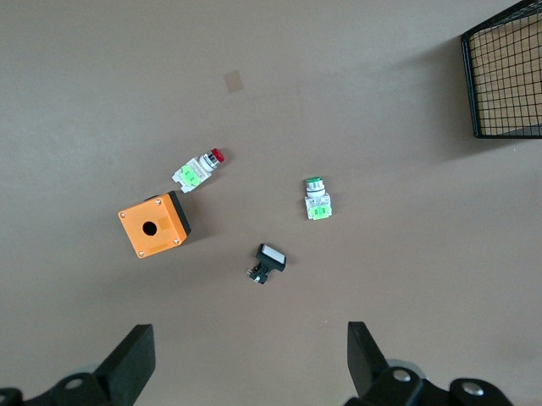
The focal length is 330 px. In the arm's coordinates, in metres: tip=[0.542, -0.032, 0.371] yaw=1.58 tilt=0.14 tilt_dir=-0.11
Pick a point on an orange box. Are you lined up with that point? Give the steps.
Orange box: at (155, 224)
Going straight down, the gripper lands at: (270, 192)
Error right in the image ≈ -0.173 m
Error up in the image ≈ -0.035 m
Image right, in the arm's axes = (cos(yaw), sin(yaw)) = (cos(1.58), sin(1.58)) = (-0.009, 1.000)
Image up, in the arm's axes = (-sin(yaw), cos(yaw)) = (-1.000, -0.009)
Move = error right × image right + error up × image up = -0.173 × (-0.009, 1.000) + (-0.035) × (-1.000, -0.009) = (0.037, -0.173) m
Target = tip + move = (0.542, -0.032) + (0.037, -0.173) = (0.579, -0.205) m
Length of the move = √(0.037² + (-0.173)²) = 0.177 m
Lined up (within 0.02 m)? 0.177 ≥ 0.02, so no
